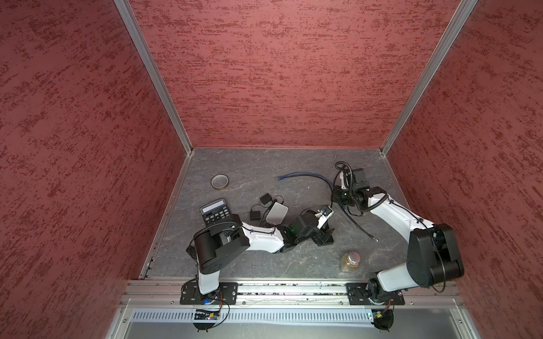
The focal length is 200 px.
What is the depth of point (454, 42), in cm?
79.9
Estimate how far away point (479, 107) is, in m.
0.692
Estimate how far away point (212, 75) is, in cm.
92.1
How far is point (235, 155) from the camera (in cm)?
120.9
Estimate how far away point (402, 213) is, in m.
0.532
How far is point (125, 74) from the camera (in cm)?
75.2
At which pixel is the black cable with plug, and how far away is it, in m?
(374, 238), 0.884 m
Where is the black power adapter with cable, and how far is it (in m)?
(254, 215), 0.957 m
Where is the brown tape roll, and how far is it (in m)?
(219, 182), 1.084 m
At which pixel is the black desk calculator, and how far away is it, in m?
(217, 211), 0.944 m
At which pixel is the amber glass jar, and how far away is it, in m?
(349, 261), 0.734 m
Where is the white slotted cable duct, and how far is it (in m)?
(232, 315), 0.712 m
